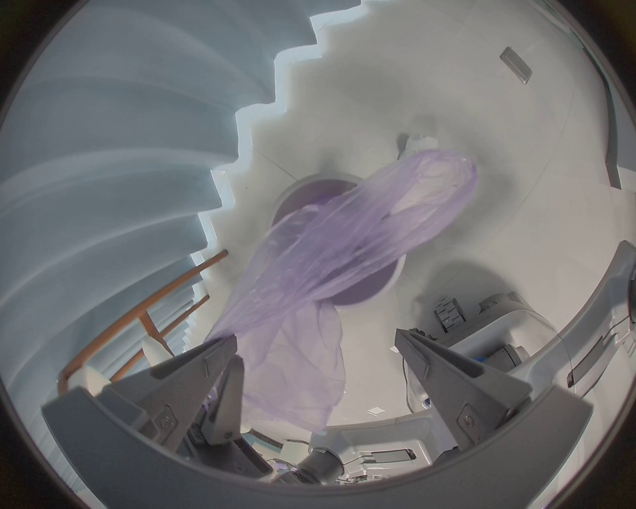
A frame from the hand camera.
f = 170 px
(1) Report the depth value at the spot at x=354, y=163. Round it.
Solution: 41 cm
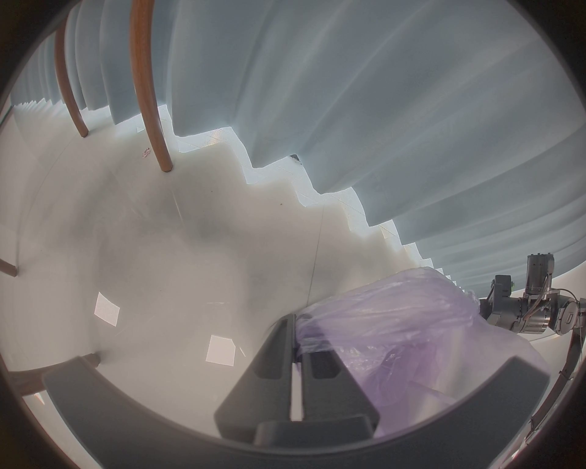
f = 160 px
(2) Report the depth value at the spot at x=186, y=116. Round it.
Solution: 24 cm
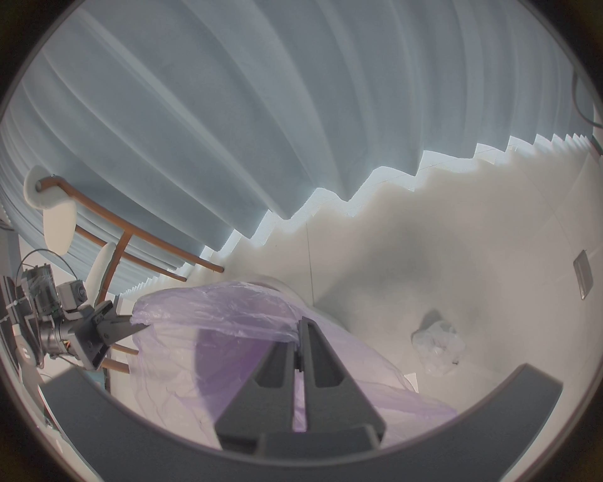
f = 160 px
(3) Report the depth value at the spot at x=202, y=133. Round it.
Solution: 27 cm
